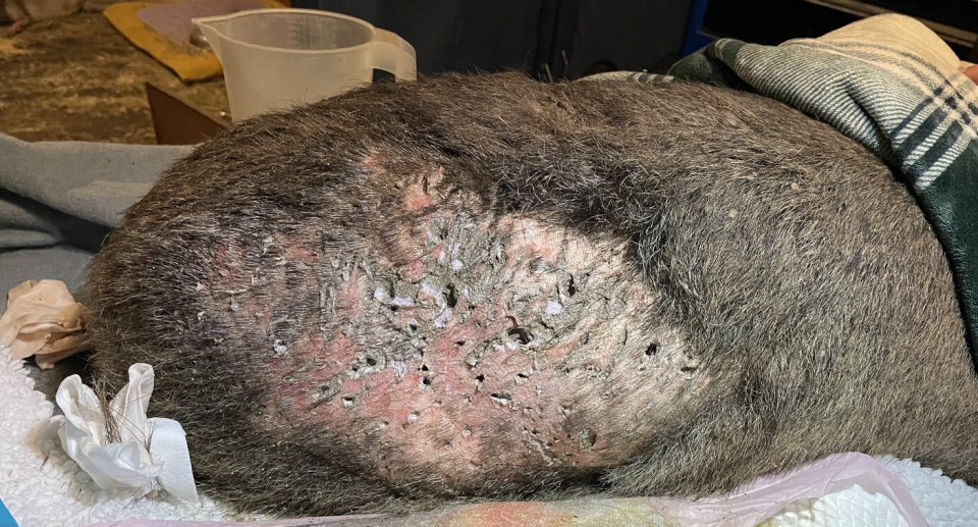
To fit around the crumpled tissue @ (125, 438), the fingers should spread eight centimetres.
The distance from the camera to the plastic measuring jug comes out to seventy-two centimetres.
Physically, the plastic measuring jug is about seventeen centimetres in length.
